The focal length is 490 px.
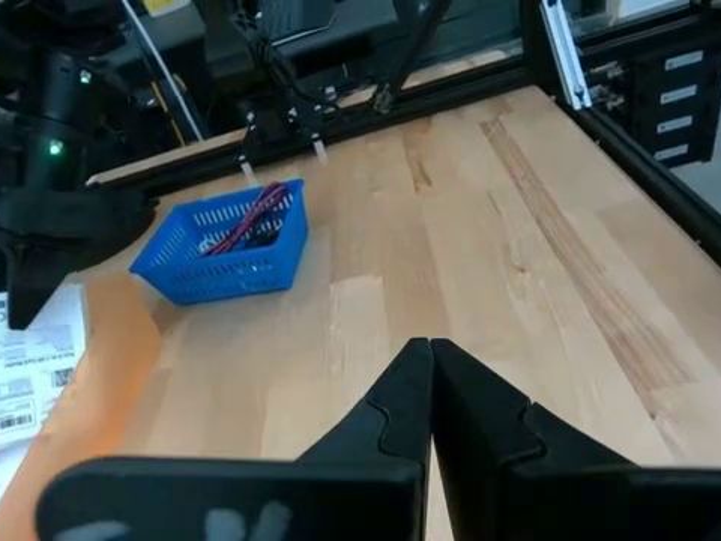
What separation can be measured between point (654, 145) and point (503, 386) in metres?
0.752

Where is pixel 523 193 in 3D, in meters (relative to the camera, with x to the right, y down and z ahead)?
(0.157, -0.074, 0.464)

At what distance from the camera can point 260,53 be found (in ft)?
1.991

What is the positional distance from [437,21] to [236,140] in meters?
0.339

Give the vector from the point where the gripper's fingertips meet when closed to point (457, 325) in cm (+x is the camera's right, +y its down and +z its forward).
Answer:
(6.0, 2.0, 25.0)

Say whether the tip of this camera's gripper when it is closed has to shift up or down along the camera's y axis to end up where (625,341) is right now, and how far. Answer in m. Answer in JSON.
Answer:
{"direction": "down", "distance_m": 0.026}

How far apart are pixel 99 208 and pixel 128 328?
0.115 meters

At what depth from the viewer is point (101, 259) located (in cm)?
60.7

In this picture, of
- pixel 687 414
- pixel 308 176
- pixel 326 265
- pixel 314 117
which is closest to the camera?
pixel 687 414

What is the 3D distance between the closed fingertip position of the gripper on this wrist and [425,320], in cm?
26.6

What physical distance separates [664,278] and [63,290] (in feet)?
1.494

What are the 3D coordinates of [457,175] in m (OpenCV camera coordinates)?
(0.105, -0.103, 0.524)

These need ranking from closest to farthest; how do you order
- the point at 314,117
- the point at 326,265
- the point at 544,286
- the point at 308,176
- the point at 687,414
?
the point at 687,414
the point at 544,286
the point at 326,265
the point at 308,176
the point at 314,117

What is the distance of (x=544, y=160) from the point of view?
49.9cm

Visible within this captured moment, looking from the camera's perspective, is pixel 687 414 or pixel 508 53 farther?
pixel 508 53

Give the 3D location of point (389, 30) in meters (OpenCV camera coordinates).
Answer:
(0.056, -0.458, 0.928)

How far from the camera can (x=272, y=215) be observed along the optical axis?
1.601ft

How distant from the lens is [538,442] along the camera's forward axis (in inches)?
2.38

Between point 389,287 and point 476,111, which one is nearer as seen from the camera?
point 389,287

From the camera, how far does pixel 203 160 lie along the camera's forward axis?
74.1 cm

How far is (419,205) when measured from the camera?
0.500m

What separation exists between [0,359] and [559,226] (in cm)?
45.8

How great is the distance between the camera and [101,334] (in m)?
0.371

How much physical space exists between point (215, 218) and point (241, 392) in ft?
0.735

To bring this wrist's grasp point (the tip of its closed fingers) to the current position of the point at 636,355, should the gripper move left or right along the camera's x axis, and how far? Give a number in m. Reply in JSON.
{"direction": "right", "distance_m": 0.160}

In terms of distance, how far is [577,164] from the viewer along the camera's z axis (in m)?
0.475

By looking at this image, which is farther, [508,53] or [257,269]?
[508,53]
